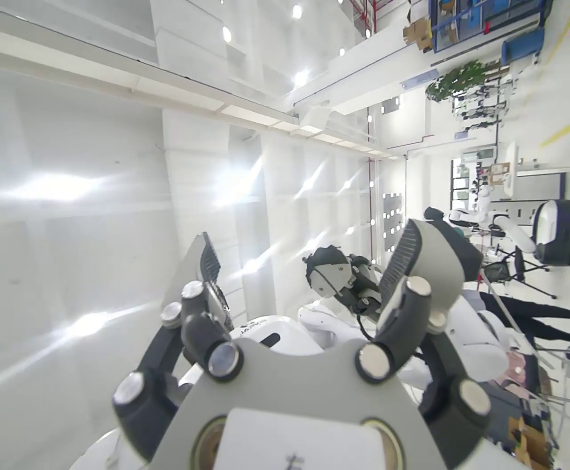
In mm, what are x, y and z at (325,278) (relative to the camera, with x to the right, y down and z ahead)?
(33, 82, 277)

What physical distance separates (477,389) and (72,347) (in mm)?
3445

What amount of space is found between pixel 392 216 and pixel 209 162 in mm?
6554

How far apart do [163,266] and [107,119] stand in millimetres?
1876

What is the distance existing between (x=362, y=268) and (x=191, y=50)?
313.9 centimetres

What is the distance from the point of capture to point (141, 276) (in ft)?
8.313

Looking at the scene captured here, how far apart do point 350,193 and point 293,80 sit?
3.449m

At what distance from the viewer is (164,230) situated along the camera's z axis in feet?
8.789

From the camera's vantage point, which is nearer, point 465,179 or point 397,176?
point 465,179

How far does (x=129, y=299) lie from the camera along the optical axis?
244.6 centimetres

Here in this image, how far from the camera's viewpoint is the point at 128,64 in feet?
5.598

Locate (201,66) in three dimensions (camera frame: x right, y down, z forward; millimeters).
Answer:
(-1195, -1808, 2347)

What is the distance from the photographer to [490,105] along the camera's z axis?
4.397 metres

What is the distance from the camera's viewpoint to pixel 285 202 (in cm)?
430.2

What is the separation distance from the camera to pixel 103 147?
224.7 cm

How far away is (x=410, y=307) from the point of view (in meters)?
0.072

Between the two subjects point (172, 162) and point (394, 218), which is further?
point (394, 218)

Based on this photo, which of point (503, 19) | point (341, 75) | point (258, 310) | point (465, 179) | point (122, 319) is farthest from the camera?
point (465, 179)

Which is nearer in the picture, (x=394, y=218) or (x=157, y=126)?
(x=157, y=126)

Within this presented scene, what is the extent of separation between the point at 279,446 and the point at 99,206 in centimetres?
304.5

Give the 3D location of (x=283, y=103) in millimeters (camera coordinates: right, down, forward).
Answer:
(-326, -2020, 3442)

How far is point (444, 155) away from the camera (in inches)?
236.45

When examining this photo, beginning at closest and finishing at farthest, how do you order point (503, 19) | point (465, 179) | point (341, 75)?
1. point (503, 19)
2. point (341, 75)
3. point (465, 179)
